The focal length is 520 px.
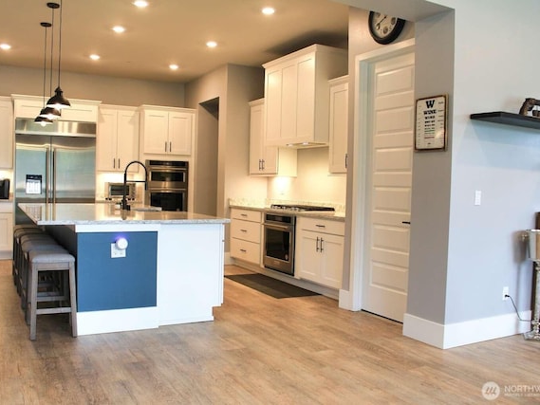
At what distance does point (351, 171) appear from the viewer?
4884 millimetres

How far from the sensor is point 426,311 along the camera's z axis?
3.89 metres

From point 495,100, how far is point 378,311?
2055mm

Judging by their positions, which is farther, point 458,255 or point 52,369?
point 458,255

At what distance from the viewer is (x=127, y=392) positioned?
282 cm

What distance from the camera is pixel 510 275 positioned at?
13.6 feet

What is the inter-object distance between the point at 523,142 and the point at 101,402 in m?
3.61

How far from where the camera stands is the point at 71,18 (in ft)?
18.0

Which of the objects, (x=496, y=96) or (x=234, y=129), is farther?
(x=234, y=129)

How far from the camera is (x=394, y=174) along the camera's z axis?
14.9 ft

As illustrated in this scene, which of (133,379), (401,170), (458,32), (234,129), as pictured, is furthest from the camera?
(234,129)

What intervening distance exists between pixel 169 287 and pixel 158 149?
4420 millimetres

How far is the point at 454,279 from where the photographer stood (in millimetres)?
3772

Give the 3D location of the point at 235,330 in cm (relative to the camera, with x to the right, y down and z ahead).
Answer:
(-27, 101, 408)

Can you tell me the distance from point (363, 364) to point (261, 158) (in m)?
4.17

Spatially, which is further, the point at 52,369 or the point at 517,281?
the point at 517,281

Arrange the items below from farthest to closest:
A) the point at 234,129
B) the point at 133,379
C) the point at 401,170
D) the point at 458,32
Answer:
the point at 234,129 > the point at 401,170 > the point at 458,32 > the point at 133,379

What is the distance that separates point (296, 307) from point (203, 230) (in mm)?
1306

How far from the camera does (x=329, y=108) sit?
5739mm

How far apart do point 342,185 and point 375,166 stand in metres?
1.31

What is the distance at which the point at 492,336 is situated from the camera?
159 inches

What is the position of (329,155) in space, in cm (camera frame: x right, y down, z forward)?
(65, -52, 566)

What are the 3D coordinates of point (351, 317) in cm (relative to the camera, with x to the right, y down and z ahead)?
(73, 102, 461)
